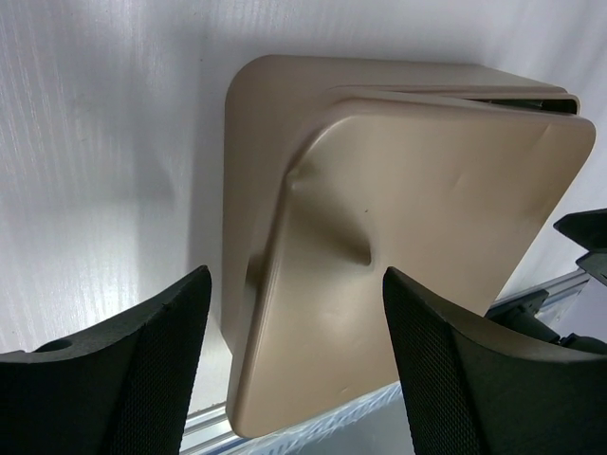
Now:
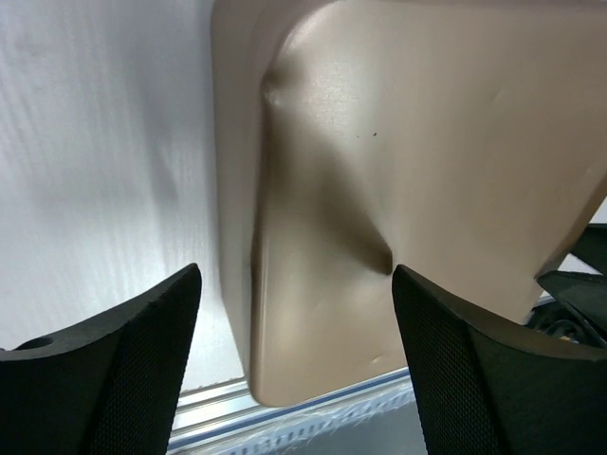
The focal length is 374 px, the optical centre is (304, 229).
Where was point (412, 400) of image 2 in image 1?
[369, 411]
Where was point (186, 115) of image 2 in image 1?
[207, 162]
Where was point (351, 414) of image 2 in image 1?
[316, 430]
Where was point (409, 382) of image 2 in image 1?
[367, 394]
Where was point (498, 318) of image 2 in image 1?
on the gripper
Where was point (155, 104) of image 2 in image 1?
[182, 153]
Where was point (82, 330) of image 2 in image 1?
on the gripper
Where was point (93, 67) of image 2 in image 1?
[134, 122]
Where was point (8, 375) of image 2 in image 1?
on the gripper
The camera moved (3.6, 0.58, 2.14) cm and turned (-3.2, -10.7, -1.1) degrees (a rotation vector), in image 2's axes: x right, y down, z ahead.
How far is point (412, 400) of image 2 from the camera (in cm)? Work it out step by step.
Match in image 1: (369, 411)
Lens distortion: small
Corrected for the turn = (369, 411) rotated by (3.2, 10.7, 1.1) degrees = (438, 396)
Parallax in x = 438 - 412 = 26 px
Pixels from centre = 438 - 304 = 134 px
Depth = (focal length · move right - pixels from centre · move ahead) / parallax = (374 · 3.6 - 134 · 2.14) / 26 = (1346.4 - 286.76) / 26 = 1059.64 / 26 = 40.8 cm
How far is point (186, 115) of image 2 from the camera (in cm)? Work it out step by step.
Match in image 1: (207, 162)
Lens distortion: small
Corrected for the turn = (207, 162) rotated by (3.2, 10.7, 1.1) degrees = (280, 141)
Parallax in x = 280 - 186 = 94 px
Pixels from centre = 280 - 304 = -24 px
Depth = (focal length · move right - pixels from centre · move ahead) / parallax = (374 · 3.6 - (-24) · 2.14) / 94 = (1346.4 - (-51.36)) / 94 = 1397.76 / 94 = 14.9 cm
